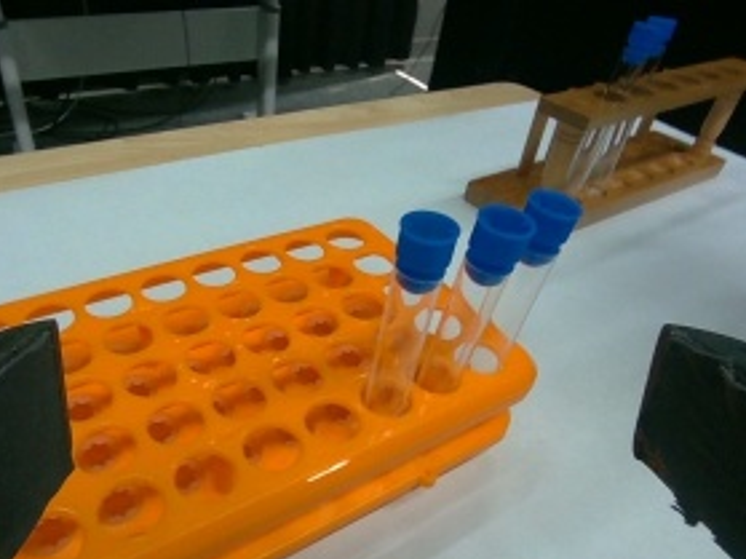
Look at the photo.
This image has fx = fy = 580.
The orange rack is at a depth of 176 mm.
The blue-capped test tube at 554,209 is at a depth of 172 mm.
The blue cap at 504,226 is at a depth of 165 mm.
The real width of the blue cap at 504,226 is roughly 14 mm.
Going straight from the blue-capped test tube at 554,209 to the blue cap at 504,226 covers 20 mm.
